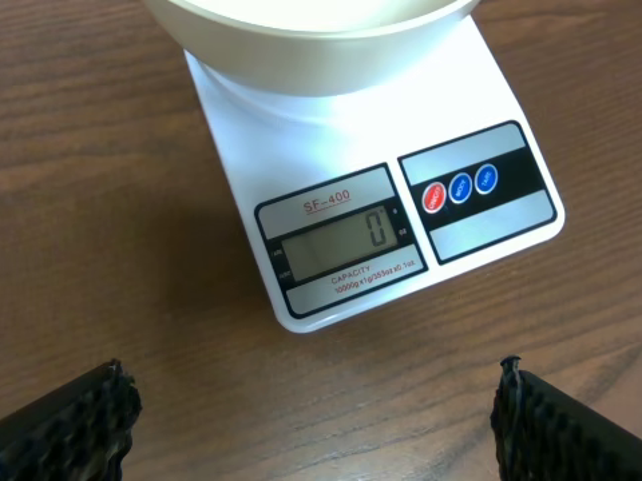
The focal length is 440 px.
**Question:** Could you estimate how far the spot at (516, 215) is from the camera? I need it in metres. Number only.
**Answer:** 0.21

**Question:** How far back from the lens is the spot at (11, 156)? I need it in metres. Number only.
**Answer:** 0.22

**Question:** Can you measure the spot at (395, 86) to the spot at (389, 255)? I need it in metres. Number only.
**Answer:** 0.08

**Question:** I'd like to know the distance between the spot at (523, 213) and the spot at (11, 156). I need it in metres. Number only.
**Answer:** 0.26

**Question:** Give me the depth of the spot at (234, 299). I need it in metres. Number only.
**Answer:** 0.21

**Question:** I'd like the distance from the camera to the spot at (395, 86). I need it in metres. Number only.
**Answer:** 0.22

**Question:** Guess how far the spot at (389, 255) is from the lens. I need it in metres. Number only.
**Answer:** 0.20

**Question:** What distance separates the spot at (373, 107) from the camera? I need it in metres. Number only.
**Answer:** 0.21

